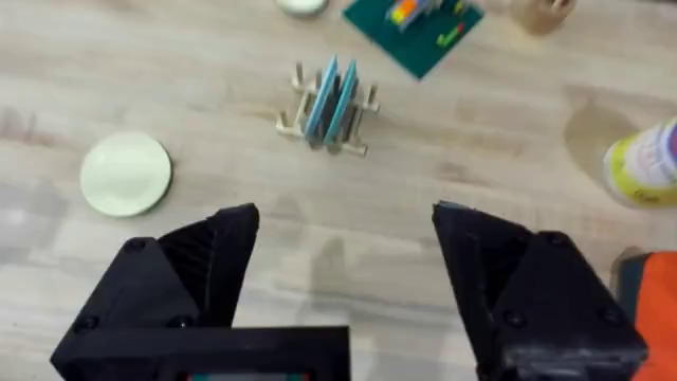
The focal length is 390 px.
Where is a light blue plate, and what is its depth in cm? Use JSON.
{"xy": [330, 72], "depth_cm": 43.9}
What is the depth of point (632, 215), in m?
0.540
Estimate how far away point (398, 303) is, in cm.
50.0
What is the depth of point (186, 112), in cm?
54.2
